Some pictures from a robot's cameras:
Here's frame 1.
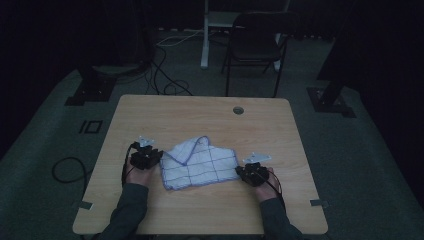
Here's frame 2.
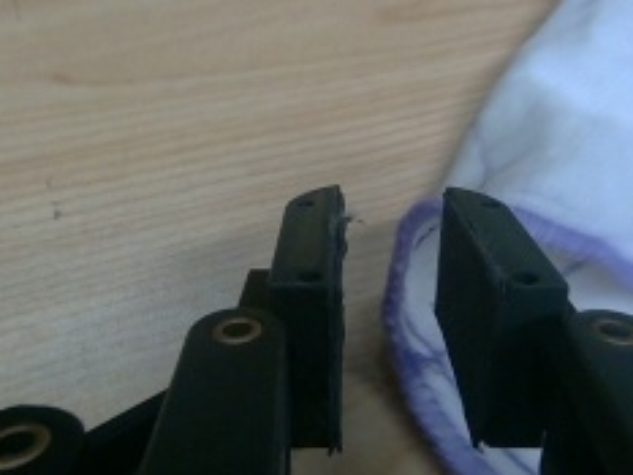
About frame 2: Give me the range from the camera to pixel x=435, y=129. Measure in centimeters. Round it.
Looks like 16 centimetres.
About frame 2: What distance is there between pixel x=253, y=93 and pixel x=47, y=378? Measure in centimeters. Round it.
Just about 8 centimetres.
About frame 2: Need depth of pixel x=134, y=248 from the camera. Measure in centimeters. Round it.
Somewhere near 14 centimetres.
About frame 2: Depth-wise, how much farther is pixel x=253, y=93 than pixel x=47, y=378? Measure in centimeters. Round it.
Pixel x=253, y=93 is 3 centimetres farther back.
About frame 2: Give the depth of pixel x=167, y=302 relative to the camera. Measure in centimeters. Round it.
Somewhere near 13 centimetres.
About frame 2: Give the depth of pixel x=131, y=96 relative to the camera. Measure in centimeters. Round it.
The camera is 16 centimetres from pixel x=131, y=96.
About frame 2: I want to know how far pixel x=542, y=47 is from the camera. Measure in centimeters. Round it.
Maybe 17 centimetres.
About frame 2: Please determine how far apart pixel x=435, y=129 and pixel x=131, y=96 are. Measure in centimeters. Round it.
Somewhere around 8 centimetres.
